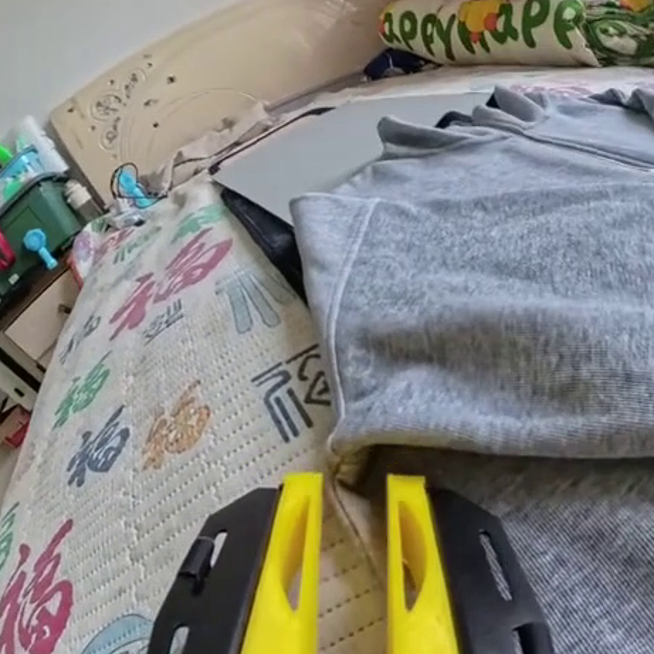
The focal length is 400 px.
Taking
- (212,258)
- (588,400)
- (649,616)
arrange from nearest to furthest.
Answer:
(649,616) → (588,400) → (212,258)

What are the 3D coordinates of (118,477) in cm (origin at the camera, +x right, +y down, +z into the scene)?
(-17.9, 11.4, 29.5)

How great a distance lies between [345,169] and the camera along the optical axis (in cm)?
58.7

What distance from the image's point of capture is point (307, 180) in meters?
0.619

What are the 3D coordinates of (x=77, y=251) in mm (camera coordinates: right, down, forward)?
(-976, -365, 1463)

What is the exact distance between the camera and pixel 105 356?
52.3cm

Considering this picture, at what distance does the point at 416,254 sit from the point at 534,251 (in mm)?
89

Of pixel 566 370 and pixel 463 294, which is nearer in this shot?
pixel 566 370

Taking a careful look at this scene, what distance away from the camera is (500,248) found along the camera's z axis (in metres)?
0.283

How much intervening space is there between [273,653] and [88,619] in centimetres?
25.1

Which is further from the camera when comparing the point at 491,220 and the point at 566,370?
the point at 491,220

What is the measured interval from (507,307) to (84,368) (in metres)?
0.571

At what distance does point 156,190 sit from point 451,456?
1726mm

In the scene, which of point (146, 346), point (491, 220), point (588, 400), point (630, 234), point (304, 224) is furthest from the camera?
point (146, 346)

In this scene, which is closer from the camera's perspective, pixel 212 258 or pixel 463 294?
pixel 463 294

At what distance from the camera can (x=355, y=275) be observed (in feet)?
0.997

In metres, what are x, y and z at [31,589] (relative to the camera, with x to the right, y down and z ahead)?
(-0.268, 0.199, 0.240)

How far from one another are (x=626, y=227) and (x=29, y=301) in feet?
6.347

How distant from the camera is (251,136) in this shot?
5.395ft

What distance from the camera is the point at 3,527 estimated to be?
348mm

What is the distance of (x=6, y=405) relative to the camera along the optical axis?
183.9cm

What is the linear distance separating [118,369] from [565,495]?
48.4 cm

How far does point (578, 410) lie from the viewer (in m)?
0.148
